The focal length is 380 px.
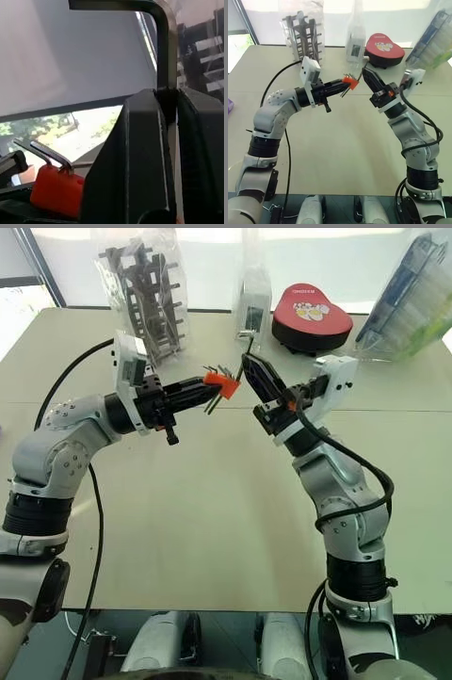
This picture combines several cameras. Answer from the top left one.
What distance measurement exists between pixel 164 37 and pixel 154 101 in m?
0.023

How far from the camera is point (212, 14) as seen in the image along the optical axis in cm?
44.6

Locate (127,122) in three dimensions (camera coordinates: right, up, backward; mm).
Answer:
(3, -2, -79)

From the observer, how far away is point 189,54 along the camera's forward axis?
1.559 feet

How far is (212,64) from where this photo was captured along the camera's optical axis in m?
0.466

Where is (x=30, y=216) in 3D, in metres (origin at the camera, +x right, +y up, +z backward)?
(-0.024, -0.031, -0.116)

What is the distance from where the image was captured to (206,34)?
1.508 feet

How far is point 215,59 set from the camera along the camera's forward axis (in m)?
0.462

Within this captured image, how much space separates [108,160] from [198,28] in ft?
1.380

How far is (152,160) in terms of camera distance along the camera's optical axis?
69 millimetres

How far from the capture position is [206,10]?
44.8 cm

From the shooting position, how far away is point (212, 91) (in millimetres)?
474

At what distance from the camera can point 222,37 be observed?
450 mm

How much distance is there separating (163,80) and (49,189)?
46 mm

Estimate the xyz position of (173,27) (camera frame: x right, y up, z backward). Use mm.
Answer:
(17, 24, -104)
